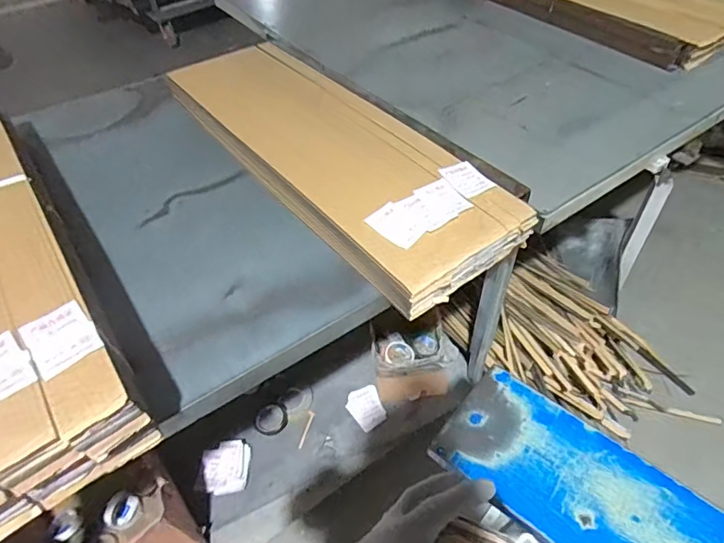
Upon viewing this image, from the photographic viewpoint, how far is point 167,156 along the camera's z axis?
4.456 ft

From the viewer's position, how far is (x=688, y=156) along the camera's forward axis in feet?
4.29

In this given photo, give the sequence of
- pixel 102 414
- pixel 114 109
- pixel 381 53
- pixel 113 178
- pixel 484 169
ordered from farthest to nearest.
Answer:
pixel 381 53, pixel 114 109, pixel 113 178, pixel 484 169, pixel 102 414

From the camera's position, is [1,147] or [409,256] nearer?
[409,256]

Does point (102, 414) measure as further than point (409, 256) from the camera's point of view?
No

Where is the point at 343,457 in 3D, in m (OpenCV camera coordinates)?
(-0.050, 0.532, 1.411)

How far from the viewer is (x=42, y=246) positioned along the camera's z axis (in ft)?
2.66

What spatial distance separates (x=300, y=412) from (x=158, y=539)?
19.65 inches

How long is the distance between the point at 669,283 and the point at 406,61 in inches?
54.75

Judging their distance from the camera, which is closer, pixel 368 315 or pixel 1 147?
pixel 368 315

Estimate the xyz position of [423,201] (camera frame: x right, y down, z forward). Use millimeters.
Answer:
(122, -137, 955)

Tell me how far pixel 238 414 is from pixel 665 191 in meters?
1.44

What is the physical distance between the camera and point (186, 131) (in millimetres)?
1390

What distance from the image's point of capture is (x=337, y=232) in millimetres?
987

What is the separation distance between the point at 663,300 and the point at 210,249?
5.912ft

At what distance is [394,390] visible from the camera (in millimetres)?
1495

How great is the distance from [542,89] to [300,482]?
1.27 meters

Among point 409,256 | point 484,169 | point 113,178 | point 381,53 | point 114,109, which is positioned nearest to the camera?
point 409,256

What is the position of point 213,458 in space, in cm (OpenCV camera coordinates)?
(-41.0, 51.9, 139.6)

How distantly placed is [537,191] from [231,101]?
0.76 meters

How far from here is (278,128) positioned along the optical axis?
1.16m

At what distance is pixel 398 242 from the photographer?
88.8 centimetres

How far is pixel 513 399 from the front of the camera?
2.440 ft
